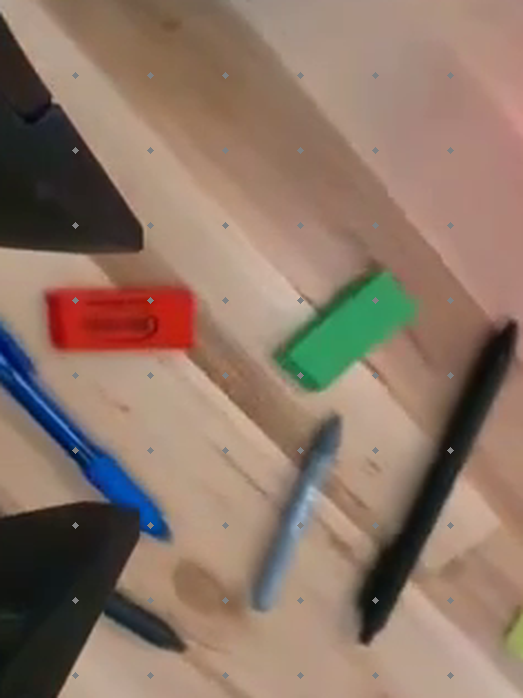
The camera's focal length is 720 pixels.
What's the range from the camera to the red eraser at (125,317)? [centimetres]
24cm
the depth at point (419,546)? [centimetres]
28cm
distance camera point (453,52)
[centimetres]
22cm
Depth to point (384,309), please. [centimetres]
25cm
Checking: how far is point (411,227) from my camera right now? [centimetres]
24cm
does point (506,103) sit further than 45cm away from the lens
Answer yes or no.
no
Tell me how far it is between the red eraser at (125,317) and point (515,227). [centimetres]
14cm
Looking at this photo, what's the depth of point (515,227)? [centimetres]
25cm
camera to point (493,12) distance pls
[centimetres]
22cm
